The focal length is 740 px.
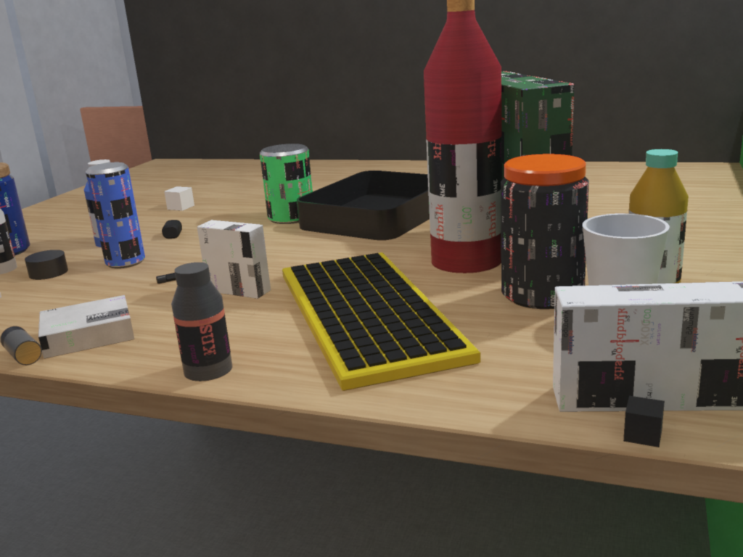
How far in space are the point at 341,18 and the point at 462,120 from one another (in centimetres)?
71.5

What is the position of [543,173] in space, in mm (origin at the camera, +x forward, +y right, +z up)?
(720, 167, 102)

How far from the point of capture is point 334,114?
1.512m

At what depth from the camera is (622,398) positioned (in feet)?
1.897

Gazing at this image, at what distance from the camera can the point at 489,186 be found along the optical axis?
855 mm

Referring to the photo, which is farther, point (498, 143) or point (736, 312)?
point (498, 143)

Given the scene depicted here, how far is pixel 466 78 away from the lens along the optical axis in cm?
80.4

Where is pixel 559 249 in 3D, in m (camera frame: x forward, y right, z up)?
(0.744, 0.188, 0.029)

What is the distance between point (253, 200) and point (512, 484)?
2.693ft

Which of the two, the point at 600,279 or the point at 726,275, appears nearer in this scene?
the point at 600,279

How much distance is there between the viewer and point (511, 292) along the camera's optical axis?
784 mm

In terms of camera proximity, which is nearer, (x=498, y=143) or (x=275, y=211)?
(x=498, y=143)

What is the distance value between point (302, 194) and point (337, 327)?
0.436 meters

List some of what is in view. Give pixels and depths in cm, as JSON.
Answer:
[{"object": "keyboard", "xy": [375, 322], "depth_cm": 73.1}, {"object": "plug", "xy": [172, 229], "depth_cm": 109.2}]

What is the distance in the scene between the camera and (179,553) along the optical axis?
1.450 meters

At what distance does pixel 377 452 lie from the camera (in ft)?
5.651

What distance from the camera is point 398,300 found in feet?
2.554

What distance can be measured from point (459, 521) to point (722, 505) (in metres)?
0.487
